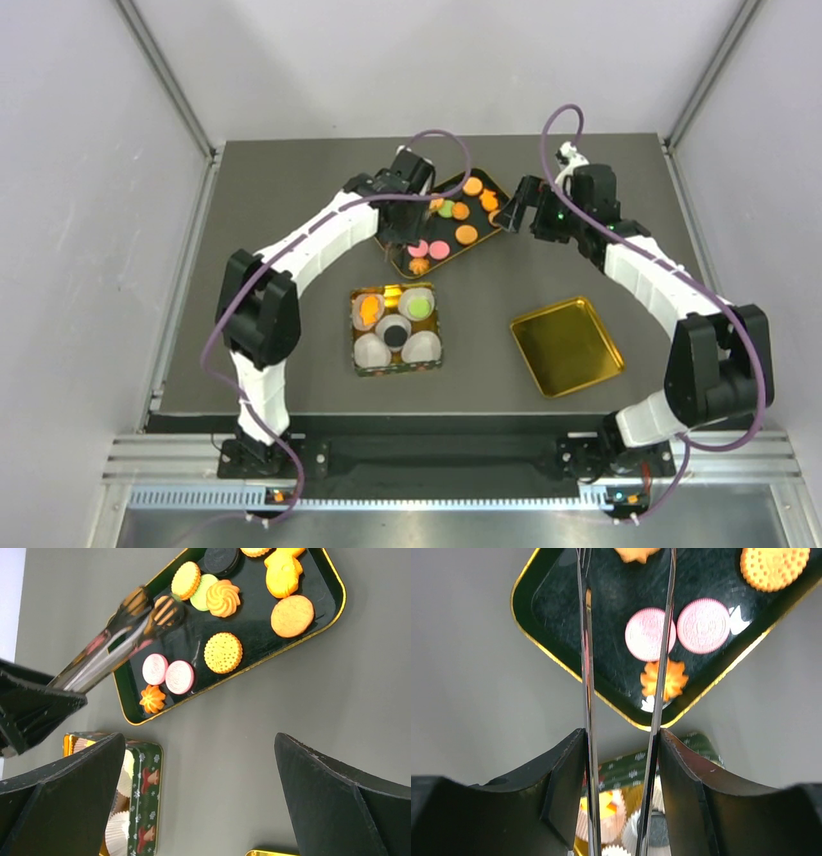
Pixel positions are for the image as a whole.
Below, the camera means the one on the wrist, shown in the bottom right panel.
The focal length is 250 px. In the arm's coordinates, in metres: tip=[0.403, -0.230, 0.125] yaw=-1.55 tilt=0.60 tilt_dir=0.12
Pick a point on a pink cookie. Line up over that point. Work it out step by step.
Pink cookie: pixel (643, 634)
Spot straight below the gripper: (629, 694)
Error right in the picture ≈ 0.013 m
Error up in the picture ≈ 0.057 m
Picture right, in the arm's axes = (cos(yaw), sin(yaw)) = (cos(-1.55), sin(-1.55)) = (0.021, -1.000)
Picture up, in the arm's axes = (-sin(yaw), cos(yaw)) = (1.000, 0.021)
Move = error right × picture right + error up × picture up = 0.013 × (0.021, -1.000) + 0.057 × (1.000, 0.021) = (0.057, -0.012) m
Target = tip + move = (0.403, -0.230) + (0.057, -0.012) = (0.460, -0.242) m
Distance to move = √(0.057² + (-0.012)²) = 0.058 m
Already lined up (within 0.02 m)? 0.058 ≥ 0.02, so no
